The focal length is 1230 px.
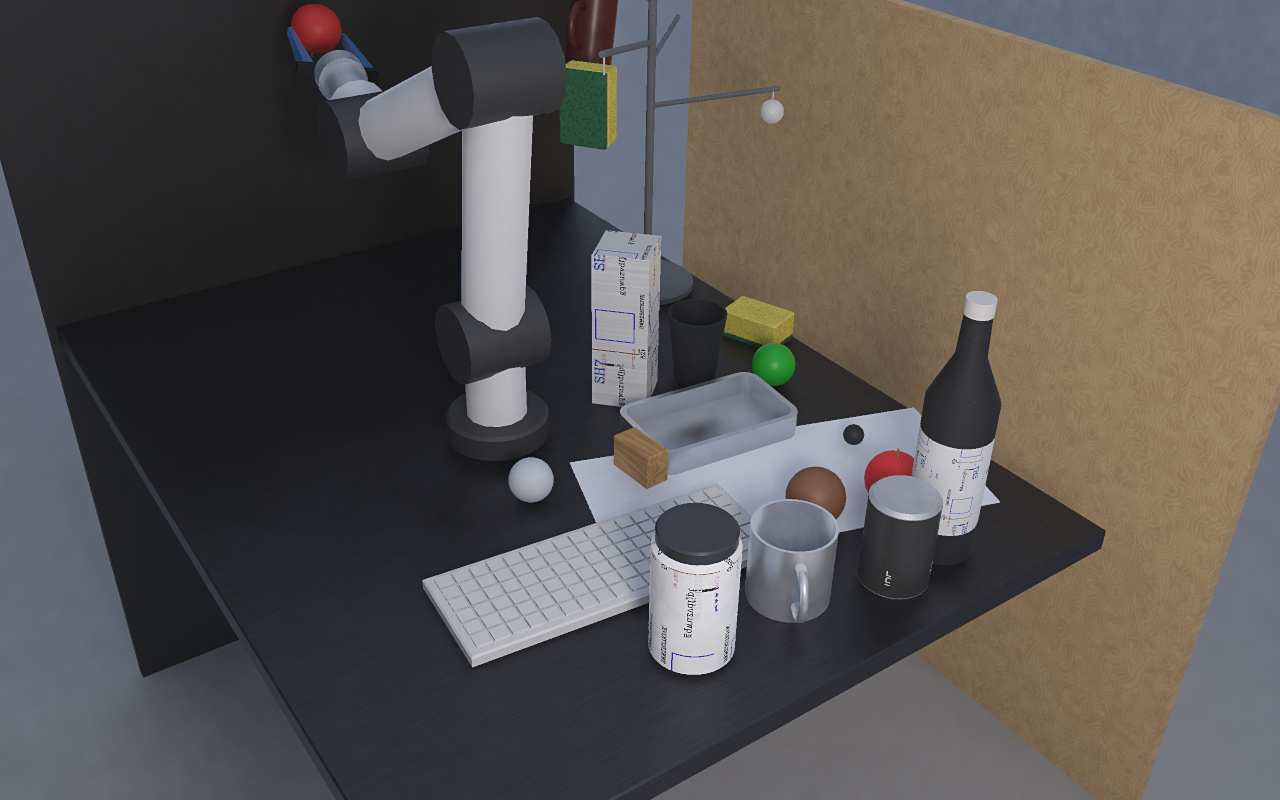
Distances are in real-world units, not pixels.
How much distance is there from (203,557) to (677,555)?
0.539 m

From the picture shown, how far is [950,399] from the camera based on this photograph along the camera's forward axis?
1.218m

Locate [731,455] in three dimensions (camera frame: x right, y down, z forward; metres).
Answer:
(0.110, 0.067, 1.476)

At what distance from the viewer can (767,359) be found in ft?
5.200

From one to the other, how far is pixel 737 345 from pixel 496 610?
63.2 centimetres

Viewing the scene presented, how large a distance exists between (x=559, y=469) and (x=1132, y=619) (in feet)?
2.837

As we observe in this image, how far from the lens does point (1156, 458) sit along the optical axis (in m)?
1.614

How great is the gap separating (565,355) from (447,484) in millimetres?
325

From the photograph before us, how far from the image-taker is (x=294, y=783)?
1892 millimetres

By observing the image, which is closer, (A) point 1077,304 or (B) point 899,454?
(B) point 899,454

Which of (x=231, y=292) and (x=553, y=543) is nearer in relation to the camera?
(x=553, y=543)

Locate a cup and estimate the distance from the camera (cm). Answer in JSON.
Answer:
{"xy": [696, 339], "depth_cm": 156.5}

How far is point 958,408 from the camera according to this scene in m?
1.215

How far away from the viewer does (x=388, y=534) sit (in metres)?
1.342

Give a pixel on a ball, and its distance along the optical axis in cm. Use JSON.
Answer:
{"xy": [818, 489], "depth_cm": 132.5}

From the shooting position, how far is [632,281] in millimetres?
1471

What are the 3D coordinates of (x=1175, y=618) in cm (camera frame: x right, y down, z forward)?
(72.6, 29.6, 166.5)

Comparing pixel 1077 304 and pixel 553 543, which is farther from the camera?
pixel 1077 304

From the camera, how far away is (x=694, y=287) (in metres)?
1.858
